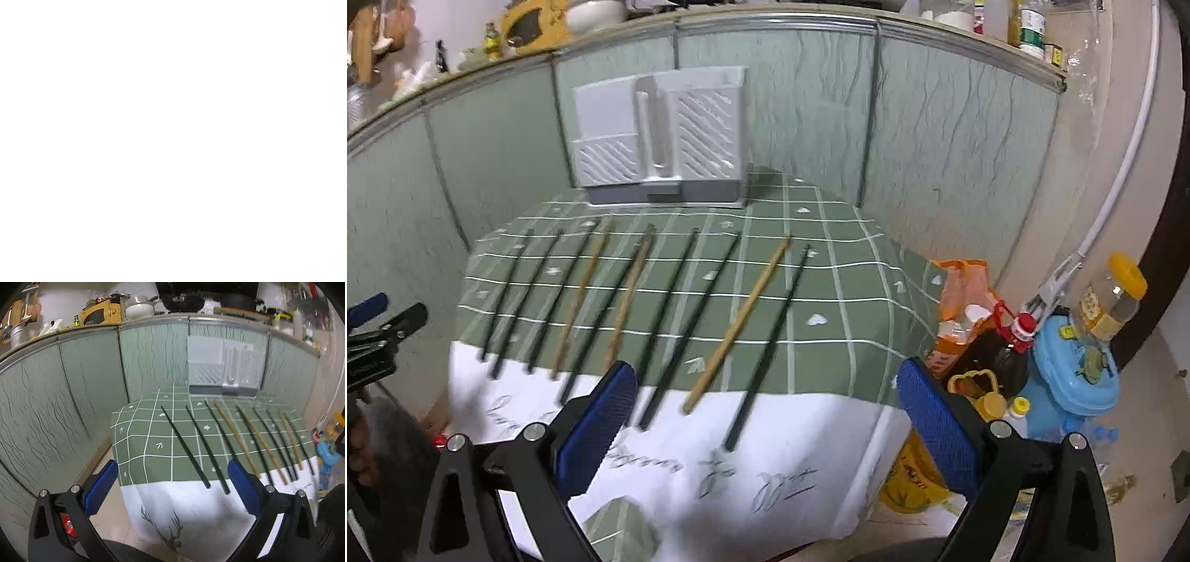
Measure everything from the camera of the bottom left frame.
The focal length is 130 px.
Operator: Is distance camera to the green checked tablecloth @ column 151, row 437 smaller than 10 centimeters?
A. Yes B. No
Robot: B
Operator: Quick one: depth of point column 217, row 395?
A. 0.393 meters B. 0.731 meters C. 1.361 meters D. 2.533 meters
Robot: A
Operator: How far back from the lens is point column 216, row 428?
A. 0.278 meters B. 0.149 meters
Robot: A
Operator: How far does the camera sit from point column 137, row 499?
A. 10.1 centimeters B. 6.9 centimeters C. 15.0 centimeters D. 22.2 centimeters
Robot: D
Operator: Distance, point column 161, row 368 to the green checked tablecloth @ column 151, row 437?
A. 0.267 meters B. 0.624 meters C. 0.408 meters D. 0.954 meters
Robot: B
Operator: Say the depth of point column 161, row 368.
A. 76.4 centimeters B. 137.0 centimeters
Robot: A
